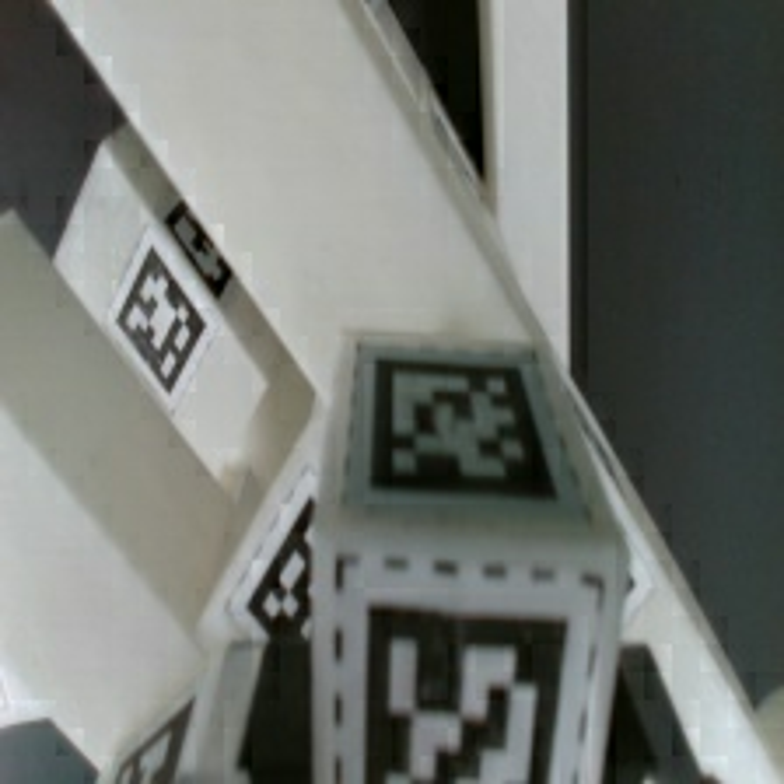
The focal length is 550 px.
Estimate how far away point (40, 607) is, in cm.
11.0
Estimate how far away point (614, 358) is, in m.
0.203
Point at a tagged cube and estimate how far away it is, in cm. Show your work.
Location: (470, 558)
Endpoints: (316, 561), (624, 561)
Span in pixels = 624 - 316 = 308 px
Physical span ≈ 3.1 cm
Depth = focal length * physical span / span in pixels = 550 * 3.1 / 308 = 5.5 cm
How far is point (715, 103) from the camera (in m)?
0.184
